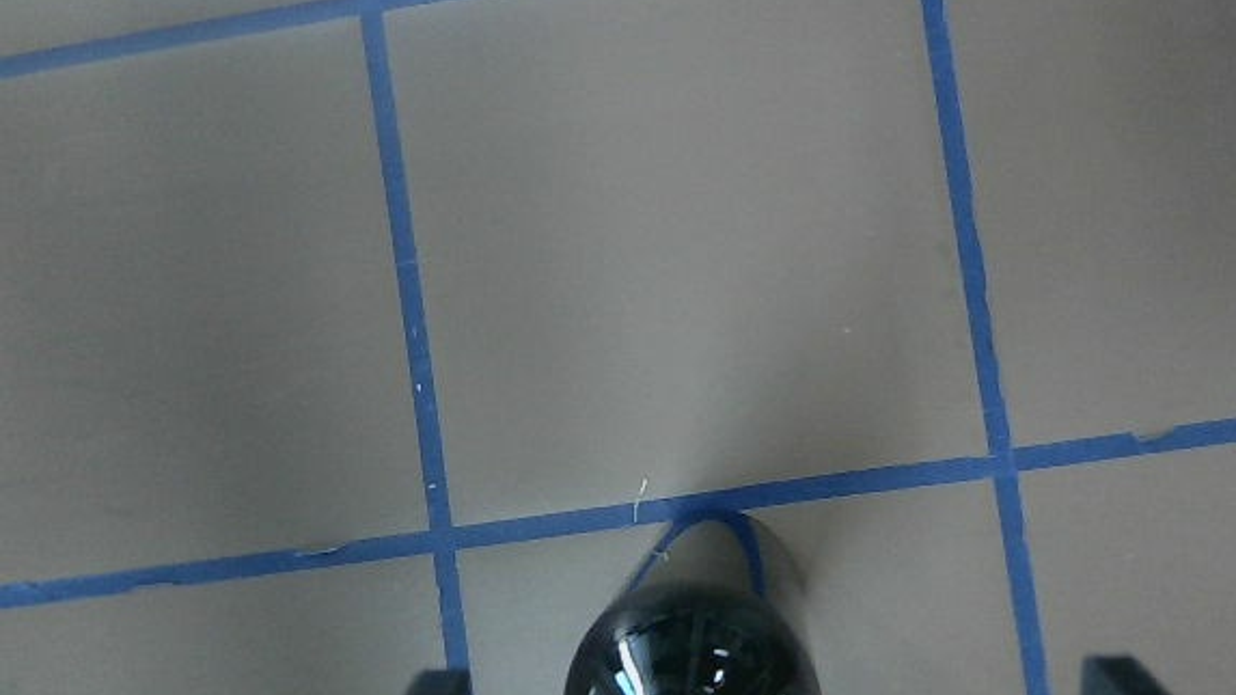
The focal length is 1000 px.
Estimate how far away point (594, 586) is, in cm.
42.7
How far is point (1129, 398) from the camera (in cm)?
41.4
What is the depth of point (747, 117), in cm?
43.0
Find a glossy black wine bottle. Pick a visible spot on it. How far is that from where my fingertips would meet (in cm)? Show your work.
Where the fingertips would meet: pixel (770, 683), depth ≈ 16.0 cm
Glossy black wine bottle: pixel (693, 691), depth ≈ 25.6 cm
Ahead = object depth − fingertip depth = 25.6 − 16.0 = 9.6 cm
Right of the fingertips ≈ -1.3 cm
Down from the fingertips ≈ 3.9 cm
Distance = √(ahead² + right² + down²) = √(9.6² + (-1.3)² + 3.9²) = 10.4 cm
